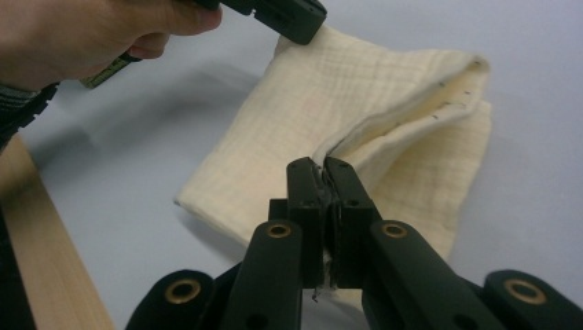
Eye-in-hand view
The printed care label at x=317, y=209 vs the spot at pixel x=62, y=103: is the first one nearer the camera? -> not in this picture
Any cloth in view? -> yes
